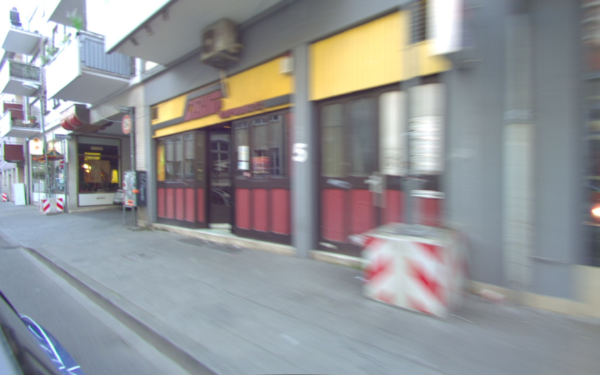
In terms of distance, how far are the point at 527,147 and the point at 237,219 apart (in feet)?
18.7

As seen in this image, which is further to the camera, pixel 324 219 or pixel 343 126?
pixel 343 126

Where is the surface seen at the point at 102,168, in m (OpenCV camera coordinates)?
(-11.60, -1.07, 18.77)

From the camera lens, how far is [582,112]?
2.97m

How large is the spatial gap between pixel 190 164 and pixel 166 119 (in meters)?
1.49

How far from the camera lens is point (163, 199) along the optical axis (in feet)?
29.5

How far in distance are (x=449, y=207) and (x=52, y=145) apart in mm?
22271

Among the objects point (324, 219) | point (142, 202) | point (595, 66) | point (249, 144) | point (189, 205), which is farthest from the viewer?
point (142, 202)

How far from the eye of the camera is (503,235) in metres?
3.40

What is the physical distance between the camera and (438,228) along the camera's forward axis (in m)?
3.71

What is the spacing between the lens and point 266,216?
6.14m

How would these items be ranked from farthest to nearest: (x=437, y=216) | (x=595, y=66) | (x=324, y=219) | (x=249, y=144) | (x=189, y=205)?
(x=189, y=205), (x=249, y=144), (x=324, y=219), (x=437, y=216), (x=595, y=66)

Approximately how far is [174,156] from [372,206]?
721cm

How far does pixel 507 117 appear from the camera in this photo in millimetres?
3367

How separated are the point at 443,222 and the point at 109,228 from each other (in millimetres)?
10250

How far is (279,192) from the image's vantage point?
19.4 ft

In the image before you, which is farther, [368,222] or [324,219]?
[324,219]

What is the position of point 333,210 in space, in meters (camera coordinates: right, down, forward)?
(0.62, 0.38, 5.11)

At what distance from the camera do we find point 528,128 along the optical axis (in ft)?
10.5

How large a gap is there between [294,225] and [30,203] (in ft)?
80.0

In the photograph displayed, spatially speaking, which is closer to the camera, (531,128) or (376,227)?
(531,128)

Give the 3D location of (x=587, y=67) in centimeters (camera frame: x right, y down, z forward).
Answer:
(277, -110, 296)

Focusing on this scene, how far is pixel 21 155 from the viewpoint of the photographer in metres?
21.8
